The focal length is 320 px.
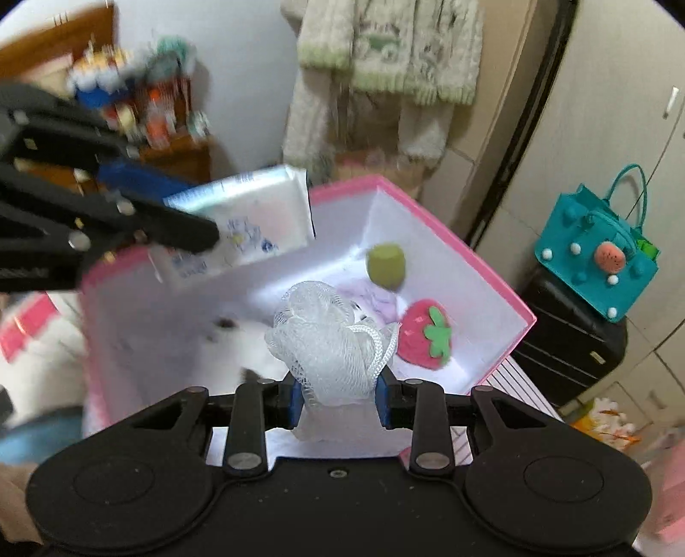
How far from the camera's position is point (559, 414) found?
93.8 centimetres

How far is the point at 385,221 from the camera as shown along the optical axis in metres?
0.325

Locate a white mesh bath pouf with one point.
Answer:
(330, 343)

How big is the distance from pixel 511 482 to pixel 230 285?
11.01 inches

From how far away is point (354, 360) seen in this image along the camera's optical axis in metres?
0.123

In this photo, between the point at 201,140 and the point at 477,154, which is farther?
the point at 477,154

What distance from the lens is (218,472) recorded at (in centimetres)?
5.3

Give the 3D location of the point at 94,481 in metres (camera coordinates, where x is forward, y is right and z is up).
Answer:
(0.039, -0.046, -0.035)

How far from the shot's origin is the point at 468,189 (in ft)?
3.453

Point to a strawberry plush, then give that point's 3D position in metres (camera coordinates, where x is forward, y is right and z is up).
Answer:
(424, 332), at (0.279, 0.078, -0.031)

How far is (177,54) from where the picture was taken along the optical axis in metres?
0.748

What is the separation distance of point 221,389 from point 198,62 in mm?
1281

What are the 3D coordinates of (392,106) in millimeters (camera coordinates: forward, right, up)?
(1061, 213, 738)

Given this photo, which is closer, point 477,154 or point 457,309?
point 457,309

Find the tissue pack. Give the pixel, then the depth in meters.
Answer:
(252, 227), 0.147 meters

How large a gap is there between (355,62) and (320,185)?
0.562m

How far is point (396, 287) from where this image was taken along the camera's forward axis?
0.334 m

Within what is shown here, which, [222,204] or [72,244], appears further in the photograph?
[222,204]

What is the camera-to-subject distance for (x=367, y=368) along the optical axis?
0.124 metres

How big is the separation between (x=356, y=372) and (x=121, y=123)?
1113 mm

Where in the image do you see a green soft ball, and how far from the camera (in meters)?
(385, 266), 0.308 meters
